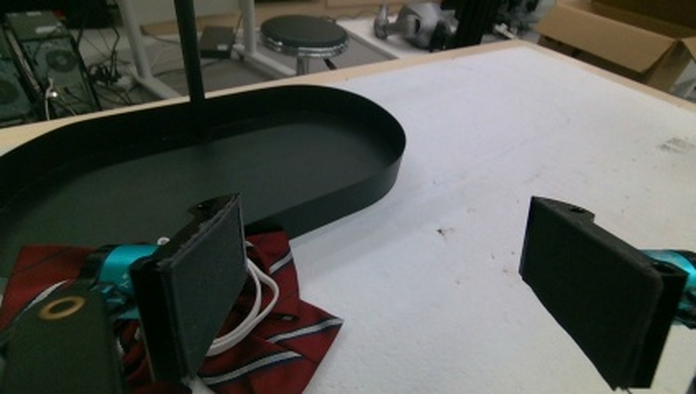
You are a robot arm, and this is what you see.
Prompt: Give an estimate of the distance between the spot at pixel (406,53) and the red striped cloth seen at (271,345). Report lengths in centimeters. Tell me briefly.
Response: That's roughly 250.2 centimetres.

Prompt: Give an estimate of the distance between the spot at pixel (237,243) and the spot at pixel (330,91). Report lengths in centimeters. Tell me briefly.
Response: That's roughly 28.0 centimetres.

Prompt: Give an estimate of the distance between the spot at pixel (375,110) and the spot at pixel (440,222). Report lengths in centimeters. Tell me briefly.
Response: That's roughly 13.0 centimetres.

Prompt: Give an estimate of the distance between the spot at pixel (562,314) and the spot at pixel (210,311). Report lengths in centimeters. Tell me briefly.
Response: That's roughly 8.1 centimetres.

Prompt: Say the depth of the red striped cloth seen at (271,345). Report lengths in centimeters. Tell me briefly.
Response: That's 17.4 centimetres.

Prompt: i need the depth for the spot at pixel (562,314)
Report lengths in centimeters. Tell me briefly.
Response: The camera is 8.4 centimetres from the spot at pixel (562,314).

